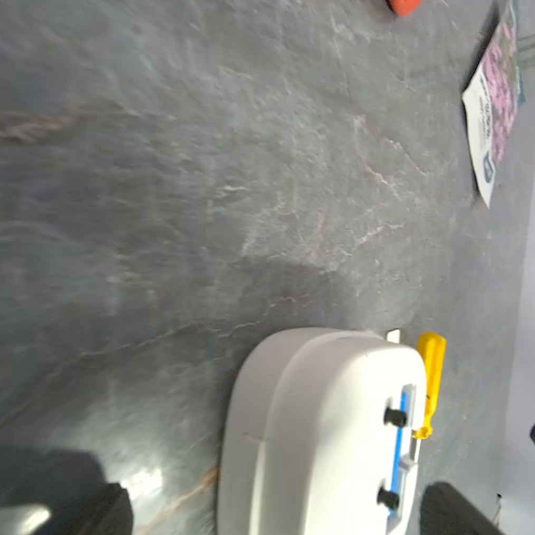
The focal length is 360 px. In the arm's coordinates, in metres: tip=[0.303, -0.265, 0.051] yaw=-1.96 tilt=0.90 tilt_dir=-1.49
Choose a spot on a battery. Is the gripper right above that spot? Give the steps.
Battery: pixel (396, 453)
Going straight down, the gripper lands at: (192, 456)
Error right in the image ≈ 0.069 m
Error up in the image ≈ -0.013 m
Image right, in the arm's axes = (cos(yaw), sin(yaw)) = (cos(-1.96), sin(-1.96)) = (-0.379, -0.925)
Image up, in the arm's axes = (-sin(yaw), cos(yaw)) = (0.925, -0.379)
Move = error right · image right + error up · image up = 0.069 · (-0.379, -0.925) + (-0.013) · (0.925, -0.379) = (-0.038, -0.059) m
Target = tip + move = (0.303, -0.265) + (-0.038, -0.059) = (0.265, -0.324) m
Distance to move = √((-0.038)² + (-0.059)²) = 0.070 m
Lined up (within 0.02 m)? 0.070 ≥ 0.02, so no
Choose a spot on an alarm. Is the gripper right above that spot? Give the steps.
Alarm: pixel (319, 453)
Going straight down, the gripper lands at: (192, 456)
Error right in the image ≈ 0.018 m
Error up in the image ≈ 0.007 m
Image right, in the arm's axes = (cos(yaw), sin(yaw)) = (cos(-1.96), sin(-1.96)) = (-0.379, -0.925)
Image up, in the arm's axes = (-sin(yaw), cos(yaw)) = (0.925, -0.379)
Move = error right · image right + error up · image up = 0.018 · (-0.379, -0.925) + 0.007 · (0.925, -0.379) = (0.000, -0.019) m
Target = tip + move = (0.303, -0.265) + (0.000, -0.019) = (0.303, -0.284) m
Distance to move = √(0.000² + (-0.019)²) = 0.019 m
Lined up (within 0.02 m)? 0.019 < 0.02, so yes
